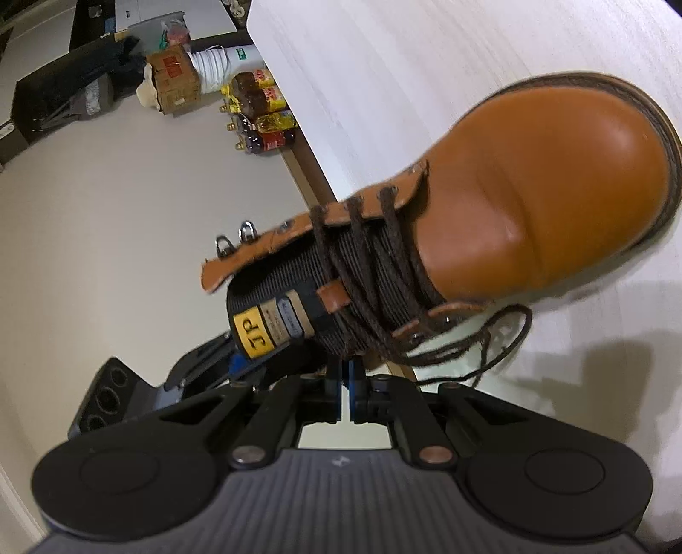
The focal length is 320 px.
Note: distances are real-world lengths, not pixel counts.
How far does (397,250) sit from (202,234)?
172.1 cm

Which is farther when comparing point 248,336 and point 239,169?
point 239,169

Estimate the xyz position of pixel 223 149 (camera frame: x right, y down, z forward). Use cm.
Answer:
(-73.7, -87.7, 171.0)

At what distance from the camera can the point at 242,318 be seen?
170 mm

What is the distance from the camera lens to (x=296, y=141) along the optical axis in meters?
1.732

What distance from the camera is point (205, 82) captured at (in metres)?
1.490

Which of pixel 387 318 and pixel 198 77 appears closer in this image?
pixel 387 318

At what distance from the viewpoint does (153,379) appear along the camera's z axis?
1426 millimetres

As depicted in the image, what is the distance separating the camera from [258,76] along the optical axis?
147.9 centimetres

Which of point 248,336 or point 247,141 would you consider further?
point 247,141

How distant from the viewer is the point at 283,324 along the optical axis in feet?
0.540

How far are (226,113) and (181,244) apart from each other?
92.3 centimetres

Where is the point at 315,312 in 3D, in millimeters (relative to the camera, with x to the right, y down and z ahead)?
(-14, 11, 161)

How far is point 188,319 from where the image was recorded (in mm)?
1543

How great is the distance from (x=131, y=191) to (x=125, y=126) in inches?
20.05

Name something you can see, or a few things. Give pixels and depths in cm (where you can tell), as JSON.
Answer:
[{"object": "black tongue", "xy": [277, 315], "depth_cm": 16.5}, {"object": "white table", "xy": [426, 64]}, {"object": "tan leather boot", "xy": [532, 200]}, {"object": "cardboard box", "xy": [172, 81], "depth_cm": 134.0}]

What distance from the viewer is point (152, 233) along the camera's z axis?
1.517 meters

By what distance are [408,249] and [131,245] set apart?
1.807 meters
